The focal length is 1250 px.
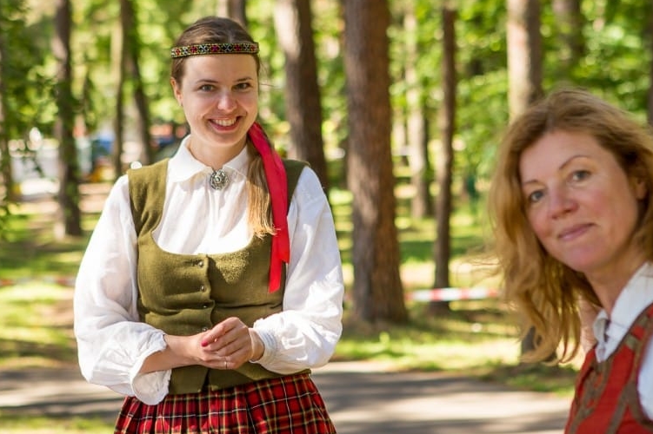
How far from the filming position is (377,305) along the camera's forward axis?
15.8 m

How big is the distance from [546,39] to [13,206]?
13.1 m

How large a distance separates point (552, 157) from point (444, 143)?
617 inches

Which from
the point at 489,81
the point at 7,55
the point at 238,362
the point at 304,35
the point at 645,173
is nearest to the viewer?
the point at 645,173

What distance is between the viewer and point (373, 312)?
51.9 feet

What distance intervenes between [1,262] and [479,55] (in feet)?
34.8

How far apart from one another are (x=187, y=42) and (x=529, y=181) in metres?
1.49

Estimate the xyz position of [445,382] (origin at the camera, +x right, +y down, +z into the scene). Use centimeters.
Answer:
(118, 163, 1231)

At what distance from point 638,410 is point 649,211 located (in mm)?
397

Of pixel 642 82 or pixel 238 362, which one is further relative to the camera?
pixel 642 82

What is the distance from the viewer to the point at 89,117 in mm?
8603

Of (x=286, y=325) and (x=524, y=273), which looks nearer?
(x=524, y=273)

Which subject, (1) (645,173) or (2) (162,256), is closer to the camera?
(1) (645,173)

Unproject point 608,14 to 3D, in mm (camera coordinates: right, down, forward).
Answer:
(4409, -3177, 19422)

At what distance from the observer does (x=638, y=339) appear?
214cm

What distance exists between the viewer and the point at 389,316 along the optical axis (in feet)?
52.1

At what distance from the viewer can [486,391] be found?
38.4 feet

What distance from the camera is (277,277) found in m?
3.49

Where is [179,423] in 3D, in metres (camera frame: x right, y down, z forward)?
(-0.40, 0.57, 3.44)

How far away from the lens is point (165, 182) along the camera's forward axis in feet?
11.6

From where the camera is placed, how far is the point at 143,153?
103ft

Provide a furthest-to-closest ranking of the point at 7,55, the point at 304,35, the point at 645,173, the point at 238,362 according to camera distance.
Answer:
the point at 304,35
the point at 7,55
the point at 238,362
the point at 645,173

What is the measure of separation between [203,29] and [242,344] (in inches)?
36.7
